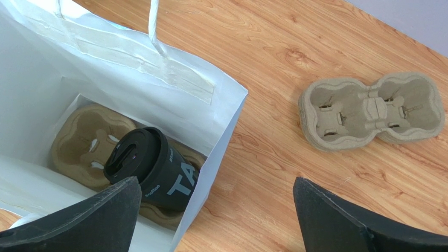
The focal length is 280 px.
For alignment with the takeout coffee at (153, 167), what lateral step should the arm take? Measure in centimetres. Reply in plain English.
Something like 6.9 cm to the left.
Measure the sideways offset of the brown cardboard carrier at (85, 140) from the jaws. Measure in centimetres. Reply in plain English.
My estimate is 19.3 cm to the left.
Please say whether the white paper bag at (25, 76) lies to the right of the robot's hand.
no
